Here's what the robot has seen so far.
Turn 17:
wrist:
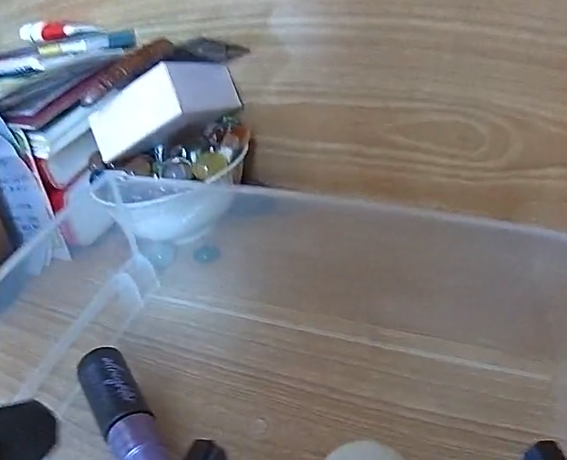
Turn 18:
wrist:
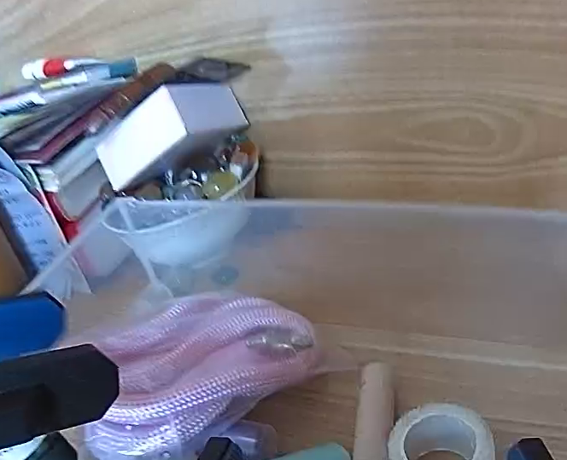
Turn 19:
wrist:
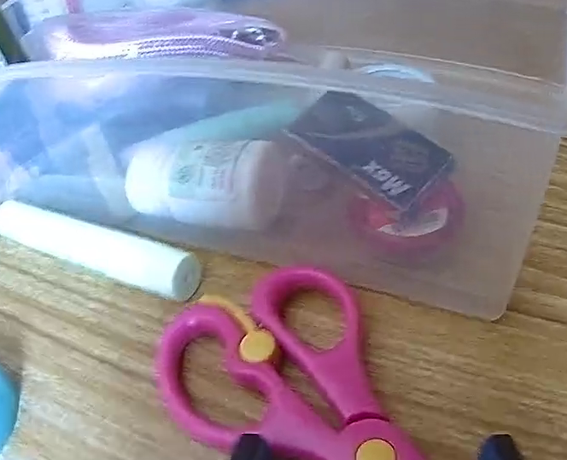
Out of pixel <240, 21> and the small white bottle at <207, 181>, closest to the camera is the small white bottle at <207, 181>.
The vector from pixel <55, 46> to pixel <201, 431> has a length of 16.6cm.
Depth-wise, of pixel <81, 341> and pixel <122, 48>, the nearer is pixel <81, 341>.
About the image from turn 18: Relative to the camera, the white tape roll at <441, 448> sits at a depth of 17.6cm.
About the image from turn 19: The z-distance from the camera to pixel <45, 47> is 20.2cm.
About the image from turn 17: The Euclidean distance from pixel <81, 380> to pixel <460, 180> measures 24.7cm.
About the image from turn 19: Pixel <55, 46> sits 19.8cm from the camera.
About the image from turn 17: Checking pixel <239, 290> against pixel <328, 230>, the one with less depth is pixel <328, 230>.
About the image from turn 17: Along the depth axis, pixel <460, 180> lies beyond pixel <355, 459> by 14.5cm.
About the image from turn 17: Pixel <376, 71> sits 30.9cm from the camera.
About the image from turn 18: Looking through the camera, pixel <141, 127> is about 30.8cm away.
